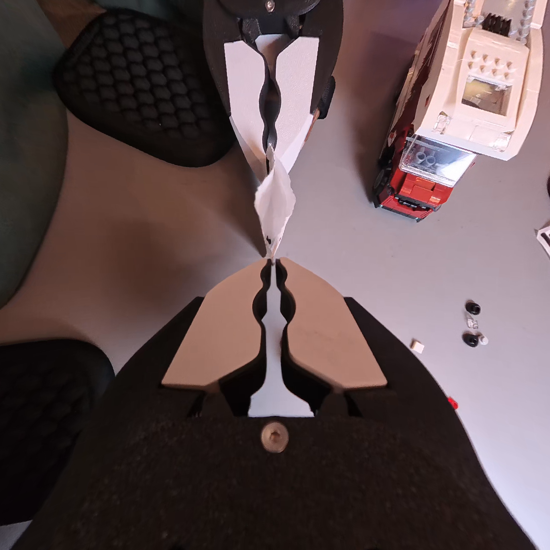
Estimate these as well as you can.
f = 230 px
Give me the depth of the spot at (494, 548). About 3.7cm
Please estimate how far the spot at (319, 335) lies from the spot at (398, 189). About 17.0cm
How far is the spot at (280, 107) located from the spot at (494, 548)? About 20.5cm
